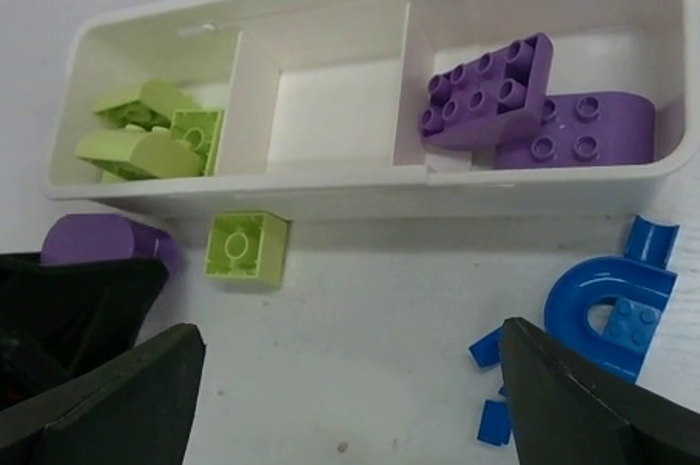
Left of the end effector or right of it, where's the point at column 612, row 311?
Right for the point at column 612, row 311.
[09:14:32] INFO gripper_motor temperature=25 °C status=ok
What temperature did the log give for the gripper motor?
The log gave the gripper motor temperature as 25 °C.
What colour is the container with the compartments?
White
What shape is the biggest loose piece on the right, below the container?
Curved, like a U
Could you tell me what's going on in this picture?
A divided tray sits on a pale surface, with light green toy bricks in its left section, purple ones in its right section and nothing in the middle. More green, purple and blue pieces lie outside the tray. Dark gripper fingers reach in from the bottom of the view.
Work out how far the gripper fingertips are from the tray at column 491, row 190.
Around 9.2 cm, I'd say.
